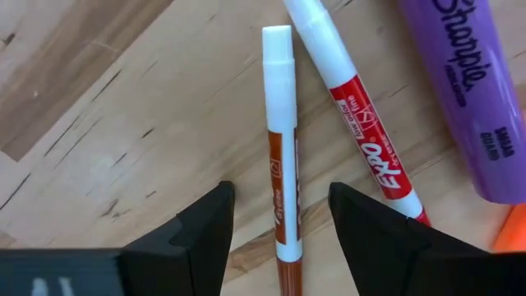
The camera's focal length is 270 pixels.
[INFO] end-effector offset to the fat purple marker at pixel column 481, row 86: 0.05 m to the right, then 0.05 m up, then 0.03 m back
